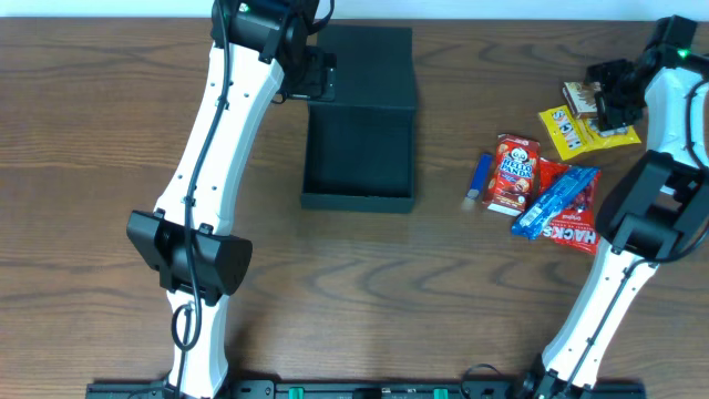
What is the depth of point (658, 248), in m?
0.616
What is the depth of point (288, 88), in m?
0.656
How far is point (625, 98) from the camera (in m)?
0.832
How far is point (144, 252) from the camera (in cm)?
50.1
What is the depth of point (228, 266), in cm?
50.7
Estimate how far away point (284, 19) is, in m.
0.479
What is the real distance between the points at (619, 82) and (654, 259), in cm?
35.7
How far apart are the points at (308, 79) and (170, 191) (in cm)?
27.0
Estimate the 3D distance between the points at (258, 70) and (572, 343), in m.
0.523
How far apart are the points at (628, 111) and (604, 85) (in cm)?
6.3
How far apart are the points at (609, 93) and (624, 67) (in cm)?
6.0
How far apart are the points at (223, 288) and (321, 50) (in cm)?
33.7
